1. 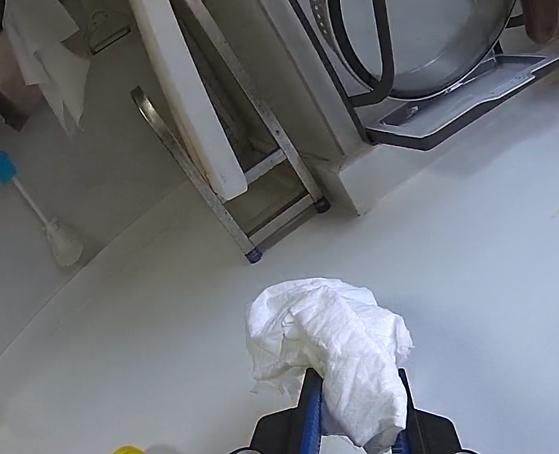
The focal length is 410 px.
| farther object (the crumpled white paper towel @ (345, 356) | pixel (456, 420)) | pixel (456, 420) |
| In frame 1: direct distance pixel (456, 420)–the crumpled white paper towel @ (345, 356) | 83 mm |
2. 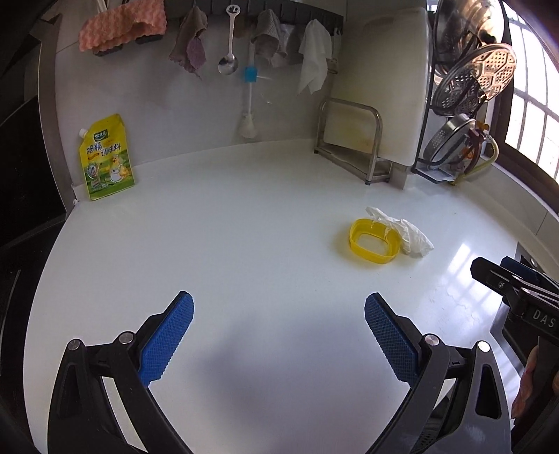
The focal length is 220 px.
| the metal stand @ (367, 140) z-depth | 403 mm |
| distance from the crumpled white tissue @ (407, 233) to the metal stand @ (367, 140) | 256 mm |
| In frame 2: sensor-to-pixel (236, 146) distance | 488 mm |
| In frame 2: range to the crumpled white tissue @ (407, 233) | 247 mm |
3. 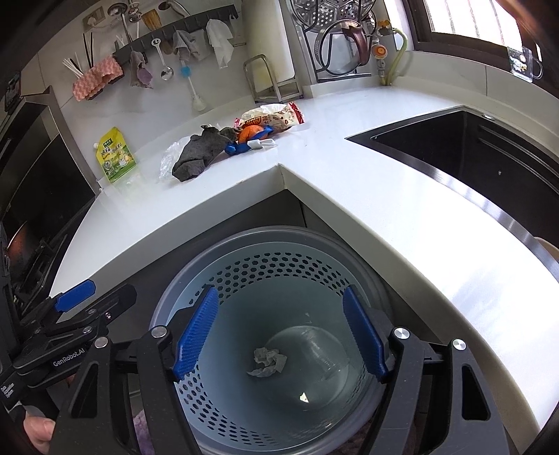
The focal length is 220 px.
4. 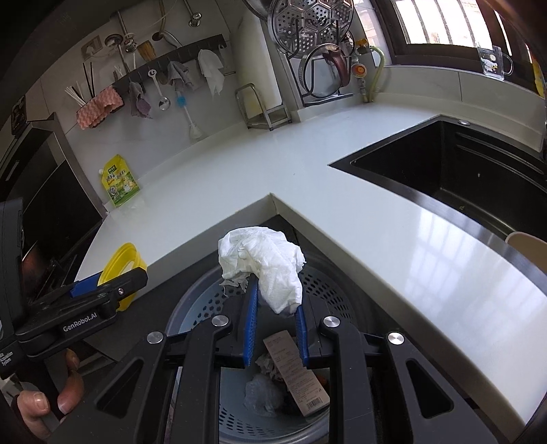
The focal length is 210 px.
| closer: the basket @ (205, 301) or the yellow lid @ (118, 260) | the yellow lid |
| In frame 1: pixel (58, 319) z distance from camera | 505 mm |
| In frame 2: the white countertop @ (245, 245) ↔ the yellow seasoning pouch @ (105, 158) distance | 391 mm |
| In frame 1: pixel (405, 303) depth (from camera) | 209 mm |
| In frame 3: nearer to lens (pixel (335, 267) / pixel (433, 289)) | pixel (433, 289) |
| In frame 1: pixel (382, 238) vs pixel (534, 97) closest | pixel (382, 238) |
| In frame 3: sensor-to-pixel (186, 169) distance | 283 mm |
